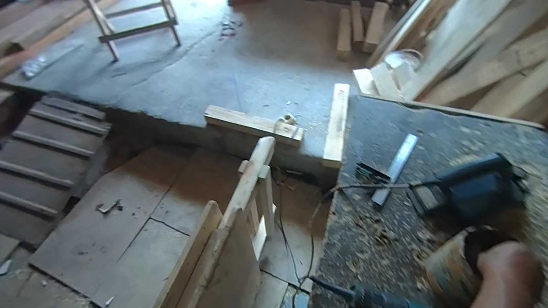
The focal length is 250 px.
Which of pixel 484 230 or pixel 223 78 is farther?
pixel 223 78

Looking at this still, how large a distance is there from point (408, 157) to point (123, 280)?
1547 mm

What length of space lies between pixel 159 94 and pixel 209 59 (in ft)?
1.76

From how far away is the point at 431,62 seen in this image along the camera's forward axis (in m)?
1.25

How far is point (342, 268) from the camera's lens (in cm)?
55.9

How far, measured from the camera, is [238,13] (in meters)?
2.45

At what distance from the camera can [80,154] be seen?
5.578 feet

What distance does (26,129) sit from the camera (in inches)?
77.43

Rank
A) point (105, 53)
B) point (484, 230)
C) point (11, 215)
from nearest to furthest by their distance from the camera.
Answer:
point (484, 230), point (11, 215), point (105, 53)

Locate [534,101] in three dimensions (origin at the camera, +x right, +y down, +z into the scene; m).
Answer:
(0.929, -0.187, 0.886)

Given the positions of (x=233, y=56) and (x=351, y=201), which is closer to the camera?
(x=351, y=201)

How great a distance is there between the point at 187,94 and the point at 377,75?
1.26 meters

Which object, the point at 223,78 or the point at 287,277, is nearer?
the point at 287,277

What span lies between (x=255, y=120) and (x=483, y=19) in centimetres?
116.4

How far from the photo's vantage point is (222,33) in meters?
2.33

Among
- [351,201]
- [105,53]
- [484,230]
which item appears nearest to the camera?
[484,230]

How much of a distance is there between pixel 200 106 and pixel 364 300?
58.62 inches

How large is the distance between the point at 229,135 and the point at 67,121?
1250 mm

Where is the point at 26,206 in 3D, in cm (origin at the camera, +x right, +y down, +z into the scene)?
(-167.0, 35.1, 167.4)

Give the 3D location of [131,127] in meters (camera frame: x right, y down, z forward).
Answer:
(-1.010, -0.186, 1.756)

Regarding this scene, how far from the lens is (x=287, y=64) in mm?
1975

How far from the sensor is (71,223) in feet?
5.16

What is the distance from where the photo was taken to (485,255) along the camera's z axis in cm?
41.1
